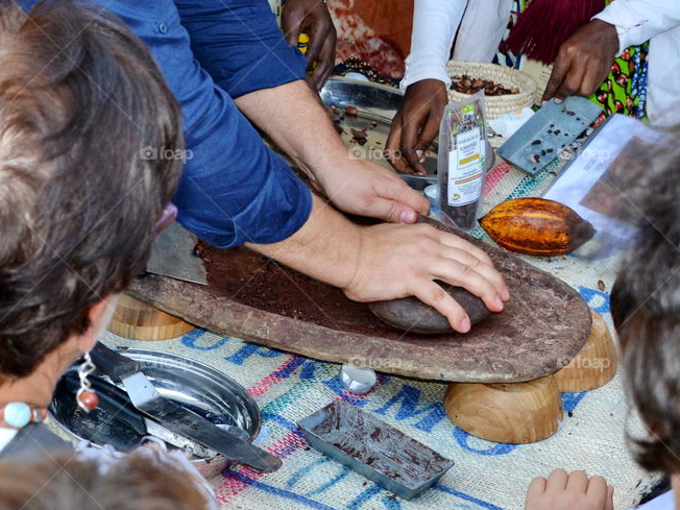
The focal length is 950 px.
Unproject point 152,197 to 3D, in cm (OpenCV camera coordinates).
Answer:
(-19, -6, 99)

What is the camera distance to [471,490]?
1.42m

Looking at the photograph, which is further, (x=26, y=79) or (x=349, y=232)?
(x=349, y=232)

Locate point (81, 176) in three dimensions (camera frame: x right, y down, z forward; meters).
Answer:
(-0.25, -0.08, 0.92)

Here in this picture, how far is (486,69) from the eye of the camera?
97.4 inches

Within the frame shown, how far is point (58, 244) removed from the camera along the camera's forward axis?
922mm

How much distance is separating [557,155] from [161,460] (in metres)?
1.63

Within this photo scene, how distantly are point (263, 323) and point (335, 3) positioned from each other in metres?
3.10

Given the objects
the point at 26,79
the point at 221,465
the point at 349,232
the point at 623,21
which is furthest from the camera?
the point at 623,21

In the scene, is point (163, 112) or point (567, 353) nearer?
point (163, 112)

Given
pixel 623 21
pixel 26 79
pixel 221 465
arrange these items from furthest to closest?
pixel 623 21
pixel 221 465
pixel 26 79

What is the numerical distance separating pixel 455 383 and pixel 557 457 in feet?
0.63

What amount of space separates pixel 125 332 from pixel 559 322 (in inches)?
29.8

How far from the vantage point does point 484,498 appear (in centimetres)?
140

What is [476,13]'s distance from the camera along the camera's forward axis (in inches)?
111

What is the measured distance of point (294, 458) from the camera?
4.77ft

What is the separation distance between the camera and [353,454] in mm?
1408

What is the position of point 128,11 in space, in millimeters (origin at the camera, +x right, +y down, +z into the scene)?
(-290, -333, 1300)

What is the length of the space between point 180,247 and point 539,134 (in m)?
0.99

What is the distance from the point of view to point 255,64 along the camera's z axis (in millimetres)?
1954

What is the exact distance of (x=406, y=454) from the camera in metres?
1.41

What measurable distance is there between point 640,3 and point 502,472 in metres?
1.45
